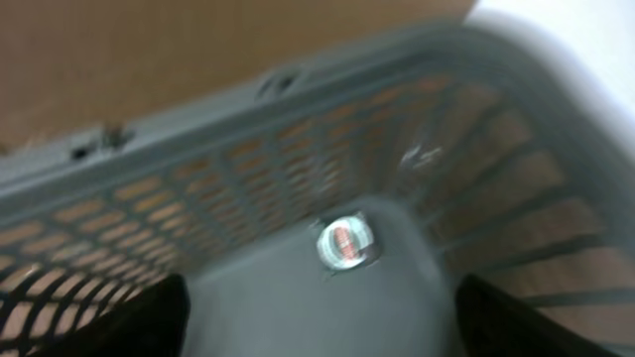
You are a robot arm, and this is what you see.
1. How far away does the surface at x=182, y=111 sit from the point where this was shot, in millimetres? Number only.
191
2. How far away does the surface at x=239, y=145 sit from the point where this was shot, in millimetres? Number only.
213
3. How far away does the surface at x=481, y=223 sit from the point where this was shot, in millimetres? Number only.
316
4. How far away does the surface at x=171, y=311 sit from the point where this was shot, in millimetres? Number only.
89
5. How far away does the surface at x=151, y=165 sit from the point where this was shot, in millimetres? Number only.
195
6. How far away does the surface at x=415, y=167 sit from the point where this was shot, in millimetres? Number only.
348
